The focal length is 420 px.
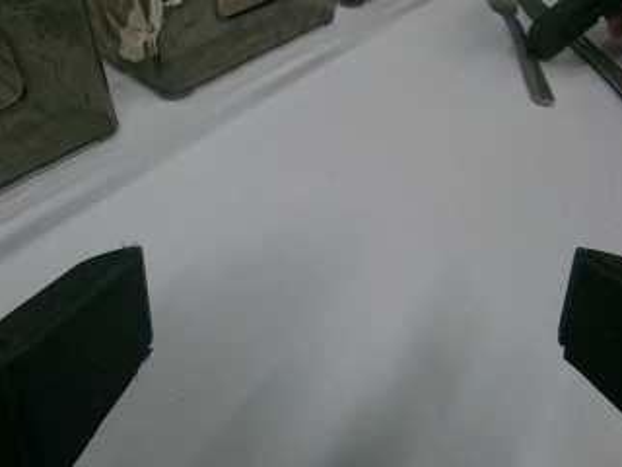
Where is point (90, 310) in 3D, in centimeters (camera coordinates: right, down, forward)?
(-3.6, 1.2, 6.8)

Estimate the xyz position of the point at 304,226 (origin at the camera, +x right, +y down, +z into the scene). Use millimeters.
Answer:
(-3, -3, 177)

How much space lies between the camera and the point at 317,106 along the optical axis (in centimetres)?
23.2

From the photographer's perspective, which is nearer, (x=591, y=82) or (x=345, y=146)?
(x=345, y=146)

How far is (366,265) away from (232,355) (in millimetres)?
62

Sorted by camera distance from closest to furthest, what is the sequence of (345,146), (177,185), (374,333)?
1. (374,333)
2. (177,185)
3. (345,146)

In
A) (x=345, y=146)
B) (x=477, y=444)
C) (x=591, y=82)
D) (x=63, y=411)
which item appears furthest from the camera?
(x=591, y=82)

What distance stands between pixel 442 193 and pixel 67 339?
17.1 cm

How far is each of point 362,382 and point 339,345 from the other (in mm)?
14

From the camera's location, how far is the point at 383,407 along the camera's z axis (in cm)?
13.3

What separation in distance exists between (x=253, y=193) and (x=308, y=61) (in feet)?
0.39

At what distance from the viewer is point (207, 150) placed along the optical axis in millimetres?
200

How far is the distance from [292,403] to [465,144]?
16.3 cm

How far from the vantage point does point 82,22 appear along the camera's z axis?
0.529 feet

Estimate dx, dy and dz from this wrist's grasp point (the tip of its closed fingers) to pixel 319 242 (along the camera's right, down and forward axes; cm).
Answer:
(-0.8, -0.4, 5.9)

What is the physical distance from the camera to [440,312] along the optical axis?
157 mm

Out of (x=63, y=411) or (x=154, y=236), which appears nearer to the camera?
(x=63, y=411)

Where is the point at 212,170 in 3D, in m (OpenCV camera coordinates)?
(-0.044, -0.029, 0.192)

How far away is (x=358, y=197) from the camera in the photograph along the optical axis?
7.52 inches

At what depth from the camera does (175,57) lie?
20.6 cm

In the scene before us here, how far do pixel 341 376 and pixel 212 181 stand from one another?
10.1 cm

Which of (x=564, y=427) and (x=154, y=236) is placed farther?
(x=154, y=236)

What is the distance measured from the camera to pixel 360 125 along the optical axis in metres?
0.23

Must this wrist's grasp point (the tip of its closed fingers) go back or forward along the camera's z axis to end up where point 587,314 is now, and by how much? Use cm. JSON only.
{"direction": "back", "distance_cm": 3.5}

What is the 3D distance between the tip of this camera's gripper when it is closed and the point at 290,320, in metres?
0.05

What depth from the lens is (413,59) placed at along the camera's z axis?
0.28 metres

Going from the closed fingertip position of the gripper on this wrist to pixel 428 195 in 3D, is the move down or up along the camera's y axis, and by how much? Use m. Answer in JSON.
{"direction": "up", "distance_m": 0.025}
